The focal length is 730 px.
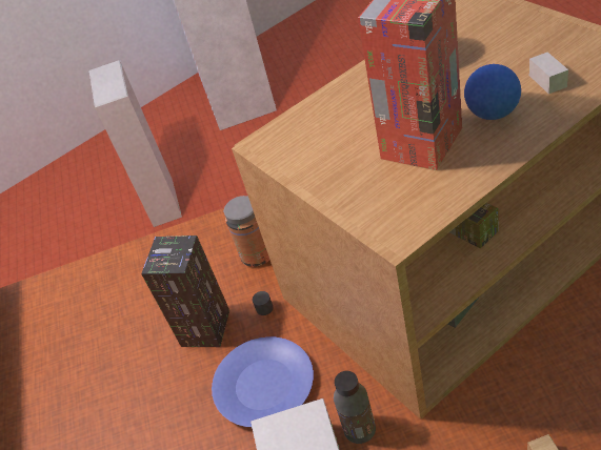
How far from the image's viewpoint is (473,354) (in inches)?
40.81

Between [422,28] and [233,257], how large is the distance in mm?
654

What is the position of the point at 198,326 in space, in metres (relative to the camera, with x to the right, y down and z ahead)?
(-0.157, 0.156, 1.115)

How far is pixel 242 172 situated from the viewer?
3.256 feet

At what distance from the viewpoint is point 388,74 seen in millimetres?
793

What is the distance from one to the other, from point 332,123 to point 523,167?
0.839ft

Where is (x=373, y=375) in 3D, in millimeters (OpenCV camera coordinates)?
(104, 218, 1053)

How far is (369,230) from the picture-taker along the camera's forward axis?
0.816 meters

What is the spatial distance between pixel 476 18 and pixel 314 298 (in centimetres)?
47.0

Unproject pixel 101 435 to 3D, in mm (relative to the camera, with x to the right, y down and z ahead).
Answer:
(-296, 314, 1079)

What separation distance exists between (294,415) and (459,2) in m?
0.654

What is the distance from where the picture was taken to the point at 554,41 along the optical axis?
0.992 m

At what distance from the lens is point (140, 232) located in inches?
109.81

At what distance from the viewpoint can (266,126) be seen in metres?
0.989

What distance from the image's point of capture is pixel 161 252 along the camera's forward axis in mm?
1059

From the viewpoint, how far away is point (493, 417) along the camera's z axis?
0.978 meters

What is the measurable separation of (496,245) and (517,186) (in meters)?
0.115
